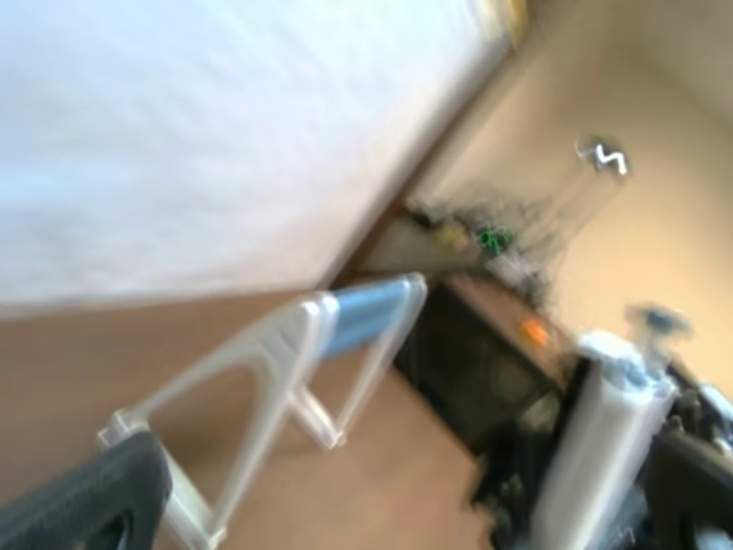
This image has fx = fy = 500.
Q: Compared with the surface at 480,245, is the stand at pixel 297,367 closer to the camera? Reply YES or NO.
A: YES
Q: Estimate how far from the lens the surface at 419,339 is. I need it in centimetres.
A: About 134.3 cm
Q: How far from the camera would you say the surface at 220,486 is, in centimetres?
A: About 56.9 cm
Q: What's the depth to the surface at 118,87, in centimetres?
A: About 48.2 cm
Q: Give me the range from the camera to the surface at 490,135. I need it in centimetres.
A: About 368.6 cm
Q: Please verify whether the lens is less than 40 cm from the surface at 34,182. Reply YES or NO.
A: NO
